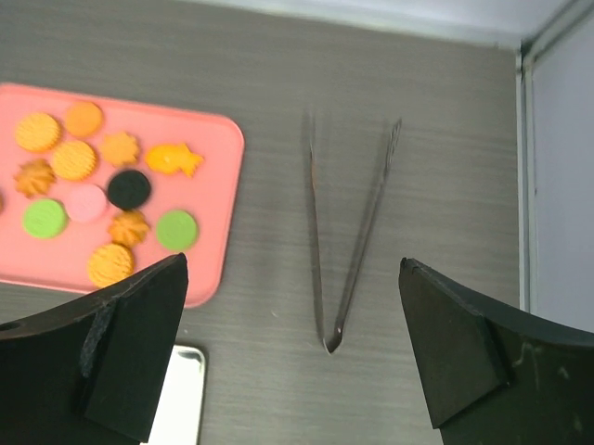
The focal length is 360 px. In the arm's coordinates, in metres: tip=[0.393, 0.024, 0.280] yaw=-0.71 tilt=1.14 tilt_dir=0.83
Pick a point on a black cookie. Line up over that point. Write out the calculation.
Black cookie: at (128, 189)
Going straight down, the gripper lands at: (280, 299)
Offset right in the image ≈ -0.170 m
Offset up in the image ≈ 0.116 m
Image right, in the arm's axes = (cos(yaw), sin(yaw)) = (cos(-0.71), sin(-0.71)) = (0.758, -0.652)
Image up, in the arm's axes = (-sin(yaw), cos(yaw)) = (0.652, 0.758)
Move = offset right × image right + offset up × image up = -0.170 × (0.758, -0.652) + 0.116 × (0.652, 0.758) = (-0.053, 0.199) m
Goal = tip + move = (0.393, 0.024) + (-0.053, 0.199) = (0.340, 0.223) m
Length of the move = √((-0.053)² + 0.199²) = 0.206 m
Lined up before moving (within 0.02 m)? 0.206 ≥ 0.02, so no
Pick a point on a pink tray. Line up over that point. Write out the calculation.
Pink tray: at (52, 263)
Going straight down, the gripper lands at: (280, 299)
Offset right in the image ≈ -0.246 m
Offset up in the image ≈ 0.035 m
Image right, in the arm's axes = (cos(yaw), sin(yaw)) = (cos(-0.71), sin(-0.71)) = (0.758, -0.652)
Image up, in the arm's axes = (-sin(yaw), cos(yaw)) = (0.652, 0.758)
Move = offset right × image right + offset up × image up = -0.246 × (0.758, -0.652) + 0.035 × (0.652, 0.758) = (-0.164, 0.187) m
Goal = tip + move = (0.393, 0.024) + (-0.164, 0.187) = (0.229, 0.211) m
Length of the move = √((-0.164)² + 0.187²) = 0.249 m
Lined up before moving (within 0.02 m)? 0.249 ≥ 0.02, so no
